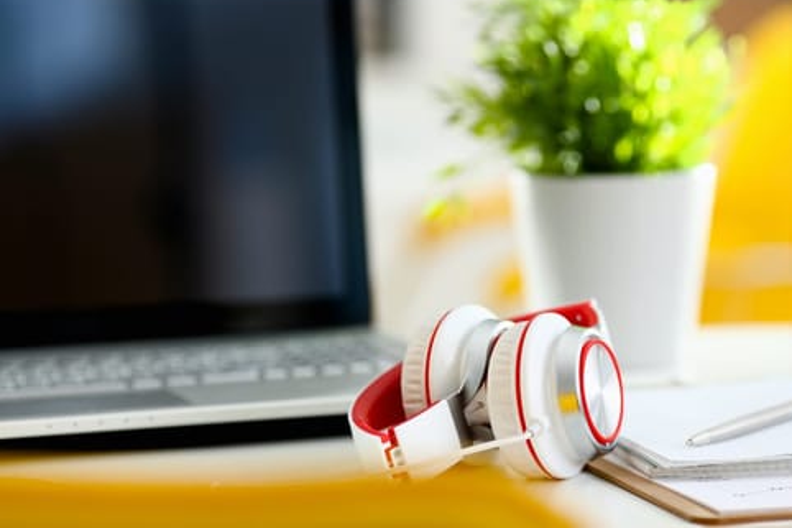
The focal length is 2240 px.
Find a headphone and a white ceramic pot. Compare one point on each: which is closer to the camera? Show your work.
Headphone: pixel (497, 393), depth ≈ 113.6 cm
White ceramic pot: pixel (620, 254), depth ≈ 145.2 cm
Comparison: 113.6 < 145.2
Answer: headphone
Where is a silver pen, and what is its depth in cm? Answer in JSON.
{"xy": [774, 415], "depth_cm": 122.5}
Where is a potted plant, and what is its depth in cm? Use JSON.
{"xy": [607, 143], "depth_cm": 147.2}
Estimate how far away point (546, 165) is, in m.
1.50
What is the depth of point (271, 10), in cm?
153.5
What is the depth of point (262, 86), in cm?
153.0
